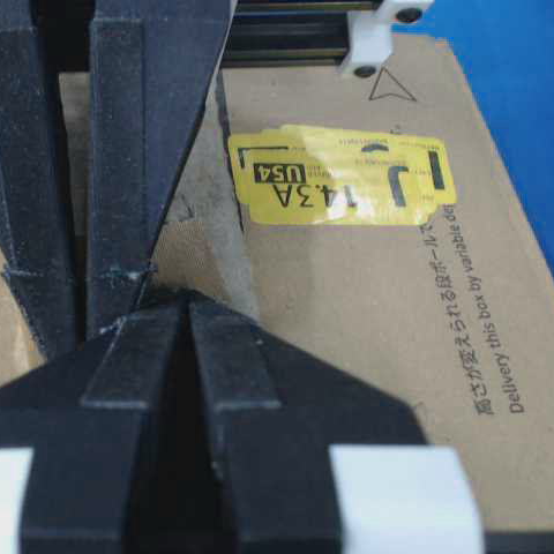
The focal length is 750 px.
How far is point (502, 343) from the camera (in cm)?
17.6
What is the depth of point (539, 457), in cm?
16.0
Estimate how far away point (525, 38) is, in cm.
41.8
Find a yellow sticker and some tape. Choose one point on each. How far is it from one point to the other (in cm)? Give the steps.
Yellow sticker: pixel (345, 178), depth ~ 19.8 cm
Tape: pixel (186, 257), depth ~ 17.7 cm
Difference across the image ~ 4.7 cm
Depth difference = 19.8 - 17.7 = 2.1 cm
Distance = sqrt(difference across the image**2 + depth difference**2) = sqrt(4.7**2 + 2.1**2) = 5.1 cm
